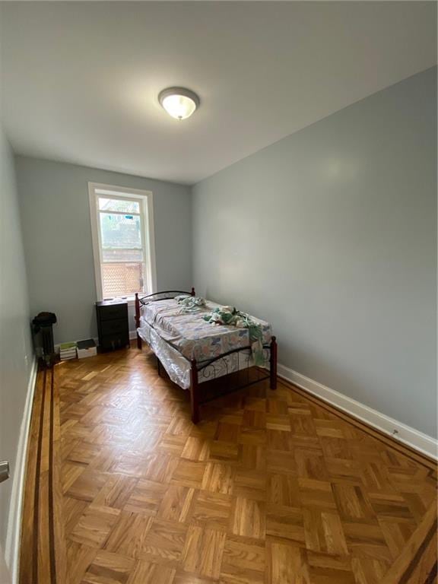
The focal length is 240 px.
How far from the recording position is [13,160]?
286 cm

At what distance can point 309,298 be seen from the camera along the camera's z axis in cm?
249

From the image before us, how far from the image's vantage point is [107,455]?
174 cm

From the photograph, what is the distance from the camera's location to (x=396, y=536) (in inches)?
49.2

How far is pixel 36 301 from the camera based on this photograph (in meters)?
3.30

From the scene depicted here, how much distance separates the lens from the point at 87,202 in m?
3.53

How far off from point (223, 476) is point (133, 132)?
312cm

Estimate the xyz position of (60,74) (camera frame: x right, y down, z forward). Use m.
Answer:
(-1.11, -1.52, 1.67)

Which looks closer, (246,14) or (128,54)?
(246,14)

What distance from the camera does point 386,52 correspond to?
1500 mm

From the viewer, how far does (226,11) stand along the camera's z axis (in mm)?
1254

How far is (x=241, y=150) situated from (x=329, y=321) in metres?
2.24

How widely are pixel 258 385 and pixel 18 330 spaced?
240 cm

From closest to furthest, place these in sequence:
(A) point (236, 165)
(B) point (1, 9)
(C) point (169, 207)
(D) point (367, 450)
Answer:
1. (B) point (1, 9)
2. (D) point (367, 450)
3. (A) point (236, 165)
4. (C) point (169, 207)

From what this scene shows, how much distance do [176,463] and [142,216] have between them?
3636 millimetres

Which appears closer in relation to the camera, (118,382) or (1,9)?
(1,9)

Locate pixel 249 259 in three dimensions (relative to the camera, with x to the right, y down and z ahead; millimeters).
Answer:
(411, -431, 3199)

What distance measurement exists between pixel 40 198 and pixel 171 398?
10.2 feet

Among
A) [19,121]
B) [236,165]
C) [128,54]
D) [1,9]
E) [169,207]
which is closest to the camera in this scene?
[1,9]

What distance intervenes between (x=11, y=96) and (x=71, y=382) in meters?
2.69

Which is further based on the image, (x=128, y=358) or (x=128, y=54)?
(x=128, y=358)

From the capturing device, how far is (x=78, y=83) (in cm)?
176

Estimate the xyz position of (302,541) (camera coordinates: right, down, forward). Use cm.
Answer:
(42, 127, 122)
